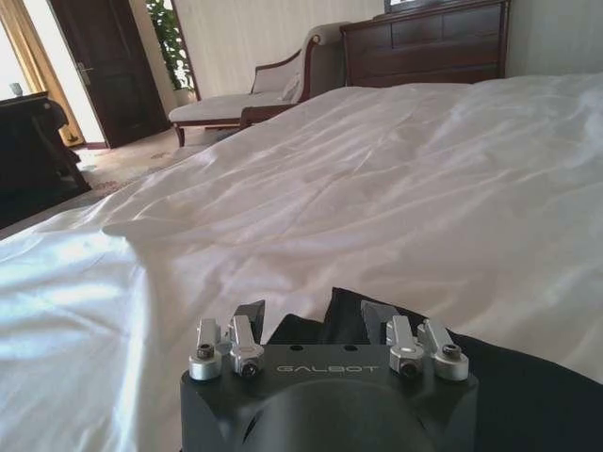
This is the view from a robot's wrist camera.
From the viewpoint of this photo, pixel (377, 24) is 272 cm away.
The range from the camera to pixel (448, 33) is 253 cm.
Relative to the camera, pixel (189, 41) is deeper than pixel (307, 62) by 130 cm.
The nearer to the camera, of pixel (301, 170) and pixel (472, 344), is pixel (472, 344).
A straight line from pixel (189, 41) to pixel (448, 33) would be 289 cm long.
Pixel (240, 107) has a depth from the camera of 336 cm.
